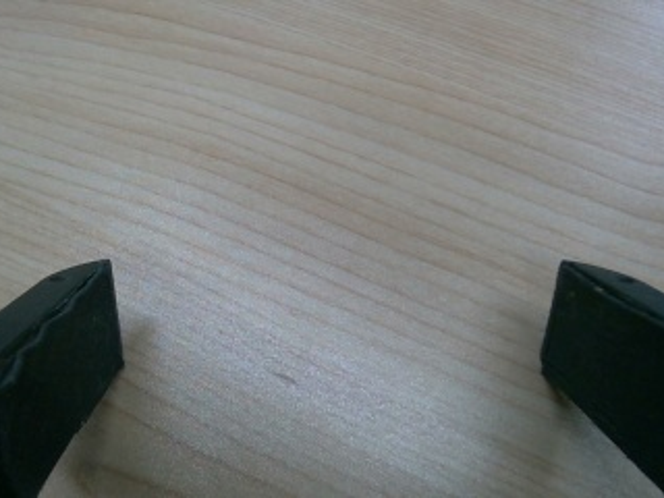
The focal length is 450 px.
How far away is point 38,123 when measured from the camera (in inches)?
4.66

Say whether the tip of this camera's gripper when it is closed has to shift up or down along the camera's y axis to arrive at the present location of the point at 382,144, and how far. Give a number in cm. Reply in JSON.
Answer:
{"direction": "up", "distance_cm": 3.5}

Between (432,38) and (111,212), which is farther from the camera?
(432,38)

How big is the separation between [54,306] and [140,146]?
0.07m

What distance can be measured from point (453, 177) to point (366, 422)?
0.07 metres

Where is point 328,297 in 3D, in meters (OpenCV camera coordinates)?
(-0.001, 0.011, 0.102)

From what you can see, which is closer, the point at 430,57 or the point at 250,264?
the point at 250,264

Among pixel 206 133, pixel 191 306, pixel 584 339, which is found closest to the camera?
pixel 584 339

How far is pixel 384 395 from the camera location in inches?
3.69

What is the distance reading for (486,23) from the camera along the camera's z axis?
14.9cm

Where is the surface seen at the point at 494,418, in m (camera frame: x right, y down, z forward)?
(0.032, 0.034, 0.094)

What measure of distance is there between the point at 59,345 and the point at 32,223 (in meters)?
0.06

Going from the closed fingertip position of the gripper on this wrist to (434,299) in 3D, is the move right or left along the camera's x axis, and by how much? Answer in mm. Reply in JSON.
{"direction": "right", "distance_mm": 24}

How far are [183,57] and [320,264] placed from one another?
8.1cm

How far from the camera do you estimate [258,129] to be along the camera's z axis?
0.12 meters

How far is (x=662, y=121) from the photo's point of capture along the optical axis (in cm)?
13.4

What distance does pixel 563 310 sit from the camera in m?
0.08

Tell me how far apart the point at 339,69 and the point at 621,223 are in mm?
86

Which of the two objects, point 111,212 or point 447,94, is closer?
point 111,212

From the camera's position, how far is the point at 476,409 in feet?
0.31

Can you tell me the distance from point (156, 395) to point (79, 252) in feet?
0.13

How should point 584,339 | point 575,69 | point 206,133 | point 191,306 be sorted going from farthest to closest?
point 575,69 > point 206,133 > point 191,306 > point 584,339

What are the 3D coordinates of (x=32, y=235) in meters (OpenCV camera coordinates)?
(-0.073, -0.003, 0.103)

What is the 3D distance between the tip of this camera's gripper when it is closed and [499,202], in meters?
0.05

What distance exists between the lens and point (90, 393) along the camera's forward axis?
0.07 metres

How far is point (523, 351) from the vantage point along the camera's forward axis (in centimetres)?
10.1

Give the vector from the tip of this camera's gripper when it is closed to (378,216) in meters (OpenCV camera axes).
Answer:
(0.013, -0.014, 0.000)
